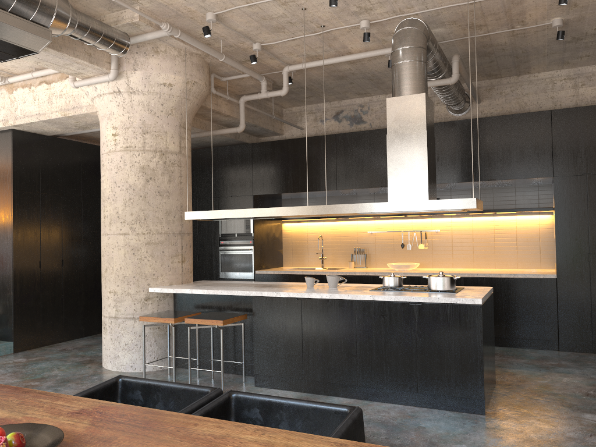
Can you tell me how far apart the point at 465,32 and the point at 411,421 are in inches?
170

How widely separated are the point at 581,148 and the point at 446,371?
3.70 meters

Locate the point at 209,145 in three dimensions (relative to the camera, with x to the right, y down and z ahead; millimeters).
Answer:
(-1594, -1406, 9268)

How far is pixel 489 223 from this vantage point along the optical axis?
305 inches

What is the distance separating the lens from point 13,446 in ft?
5.68

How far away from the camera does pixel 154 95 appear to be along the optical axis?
5.86m

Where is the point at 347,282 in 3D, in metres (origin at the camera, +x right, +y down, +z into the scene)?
(0.73, 0.87, 7.63)

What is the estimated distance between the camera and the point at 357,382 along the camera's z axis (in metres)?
4.67

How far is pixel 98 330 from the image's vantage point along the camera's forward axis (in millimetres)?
8208

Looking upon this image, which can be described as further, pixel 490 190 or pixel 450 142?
pixel 490 190

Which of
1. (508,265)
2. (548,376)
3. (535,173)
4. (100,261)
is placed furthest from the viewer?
(100,261)

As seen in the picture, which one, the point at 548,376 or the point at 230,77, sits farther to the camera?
the point at 230,77

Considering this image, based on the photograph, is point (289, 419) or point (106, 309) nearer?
point (289, 419)

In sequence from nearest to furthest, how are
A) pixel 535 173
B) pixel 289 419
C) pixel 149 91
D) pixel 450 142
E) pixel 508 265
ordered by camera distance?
pixel 289 419, pixel 149 91, pixel 535 173, pixel 450 142, pixel 508 265

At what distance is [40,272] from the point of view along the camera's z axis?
7294mm

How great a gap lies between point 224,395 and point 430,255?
20.2 feet

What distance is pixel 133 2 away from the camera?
198 inches

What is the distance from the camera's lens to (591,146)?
248 inches

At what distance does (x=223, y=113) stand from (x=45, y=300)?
12.1ft

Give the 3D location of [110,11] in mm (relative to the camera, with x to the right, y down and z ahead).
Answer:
(-1892, -2139, 5219)

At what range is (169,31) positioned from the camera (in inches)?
203

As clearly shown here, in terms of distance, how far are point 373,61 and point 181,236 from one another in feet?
11.2

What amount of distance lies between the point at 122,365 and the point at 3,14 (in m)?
3.74
